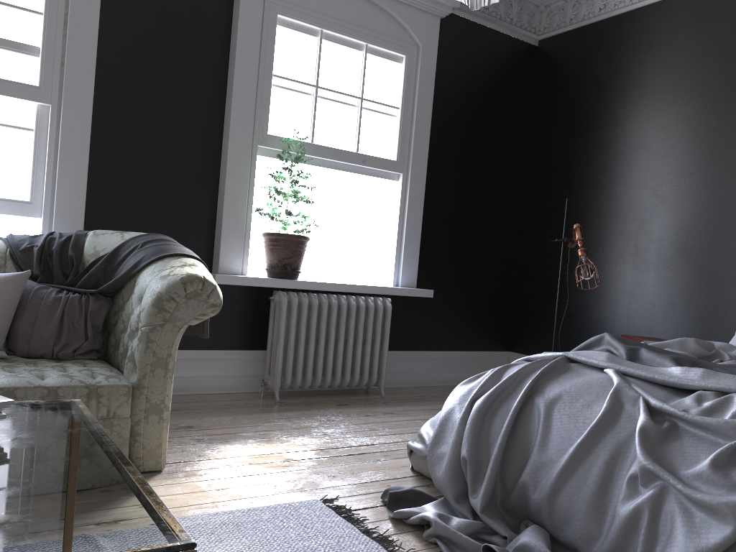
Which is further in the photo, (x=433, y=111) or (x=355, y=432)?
(x=433, y=111)

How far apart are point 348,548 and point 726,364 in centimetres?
201

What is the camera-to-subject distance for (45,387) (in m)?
2.73

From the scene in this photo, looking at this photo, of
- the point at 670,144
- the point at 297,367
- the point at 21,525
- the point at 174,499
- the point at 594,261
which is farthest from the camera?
the point at 594,261

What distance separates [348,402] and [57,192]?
2520mm

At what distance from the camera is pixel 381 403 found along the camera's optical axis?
5020mm

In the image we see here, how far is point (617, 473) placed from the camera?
2.36 meters

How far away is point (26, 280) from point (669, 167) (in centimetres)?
476

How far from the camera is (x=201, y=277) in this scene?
3025mm

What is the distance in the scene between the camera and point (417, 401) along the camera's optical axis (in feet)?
17.1

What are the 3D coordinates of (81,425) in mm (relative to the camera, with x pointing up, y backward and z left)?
(-355, -1657, 745)

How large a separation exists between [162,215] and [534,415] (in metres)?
3.05

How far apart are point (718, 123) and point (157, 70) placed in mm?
4220

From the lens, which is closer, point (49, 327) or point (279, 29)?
point (49, 327)

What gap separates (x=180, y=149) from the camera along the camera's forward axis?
4.60 meters

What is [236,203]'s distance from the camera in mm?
4714

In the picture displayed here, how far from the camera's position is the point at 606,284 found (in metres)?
5.67

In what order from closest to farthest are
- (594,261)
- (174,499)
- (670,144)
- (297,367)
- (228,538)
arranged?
(228,538)
(174,499)
(297,367)
(670,144)
(594,261)

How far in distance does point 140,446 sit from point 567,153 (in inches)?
189

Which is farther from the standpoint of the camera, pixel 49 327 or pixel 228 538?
pixel 49 327

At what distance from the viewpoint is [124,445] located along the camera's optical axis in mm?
2909

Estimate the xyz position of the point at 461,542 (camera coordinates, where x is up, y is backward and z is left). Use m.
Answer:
(-0.94, -2.36, -0.35)

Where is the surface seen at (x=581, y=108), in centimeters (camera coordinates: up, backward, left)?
(170, -601, -202)
